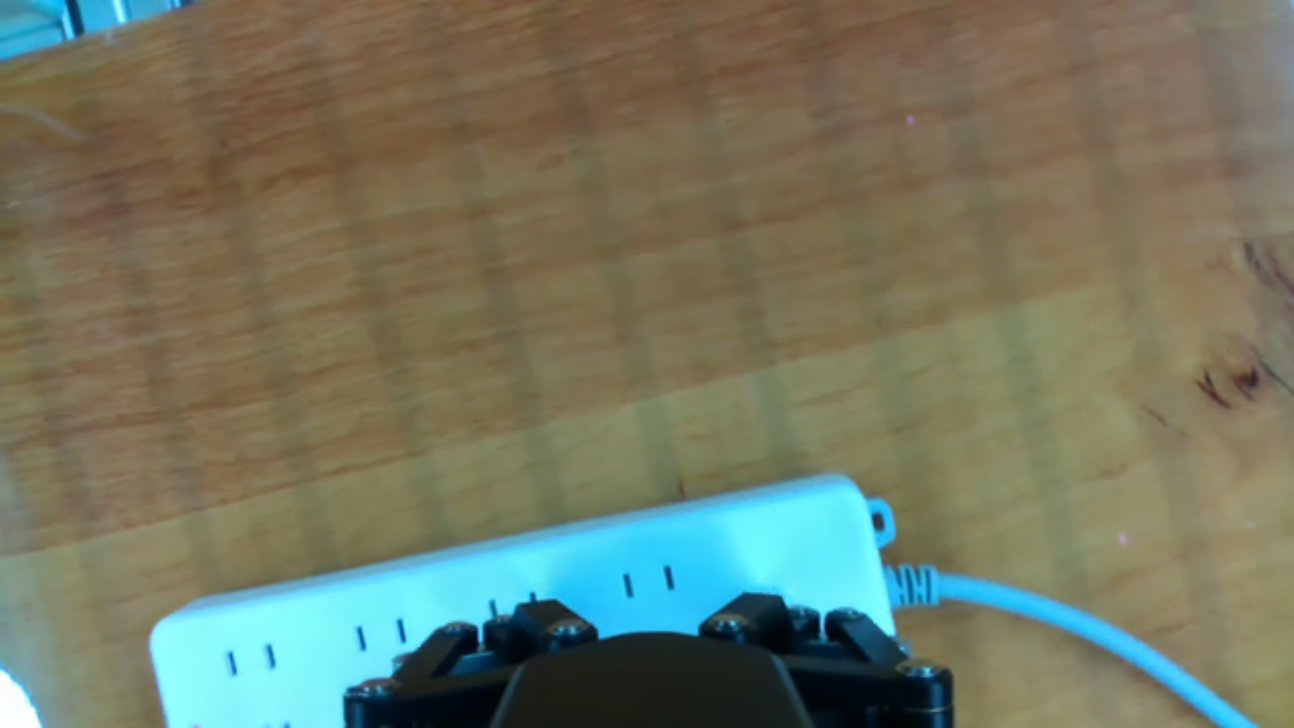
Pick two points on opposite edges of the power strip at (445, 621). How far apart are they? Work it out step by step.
Real size: about 22.4 cm
Endpoints: (156, 669), (878, 551)
Apparent size = sqrt((878 - 156)^2 + (669 - 551)^2) = 732 px
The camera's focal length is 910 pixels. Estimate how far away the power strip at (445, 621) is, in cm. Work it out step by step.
Depth = focal length * real size / apparent size = 910 * 22.4 / 732 = 27.8 cm
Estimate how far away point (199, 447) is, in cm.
30.8
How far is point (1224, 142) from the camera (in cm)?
28.6
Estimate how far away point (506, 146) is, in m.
0.298
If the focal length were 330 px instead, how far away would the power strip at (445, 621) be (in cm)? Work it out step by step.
Depth = focal length * real size / apparent size = 330 * 22.4 / 732 = 10.1 cm
